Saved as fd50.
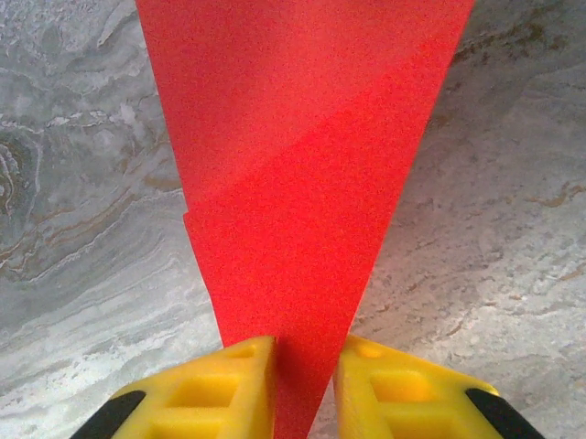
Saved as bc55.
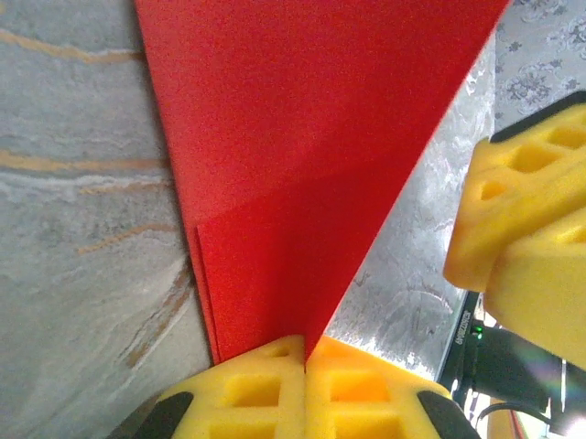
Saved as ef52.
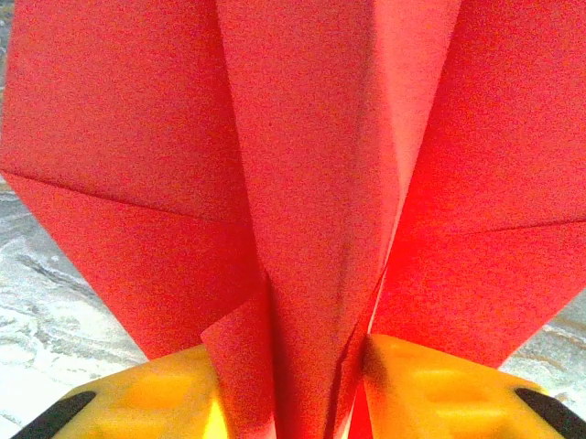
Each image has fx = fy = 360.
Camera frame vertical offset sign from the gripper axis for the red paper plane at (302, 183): up
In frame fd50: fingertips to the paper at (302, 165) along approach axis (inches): 1.5
